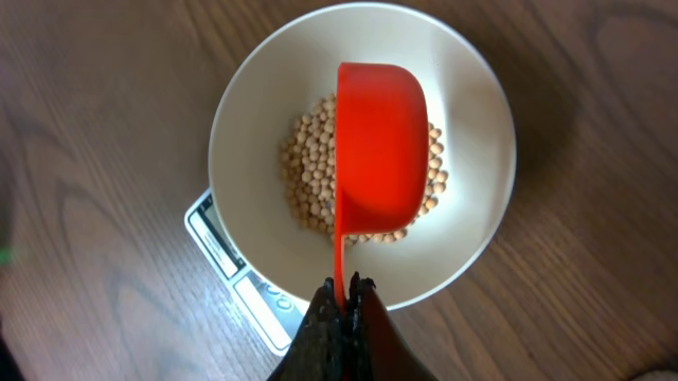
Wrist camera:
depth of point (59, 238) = 36 centimeters
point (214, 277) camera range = 31 centimeters
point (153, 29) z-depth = 33 centimeters
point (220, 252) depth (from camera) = 30 centimeters
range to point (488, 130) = 18 centimeters
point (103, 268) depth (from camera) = 35 centimeters
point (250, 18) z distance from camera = 31 centimeters
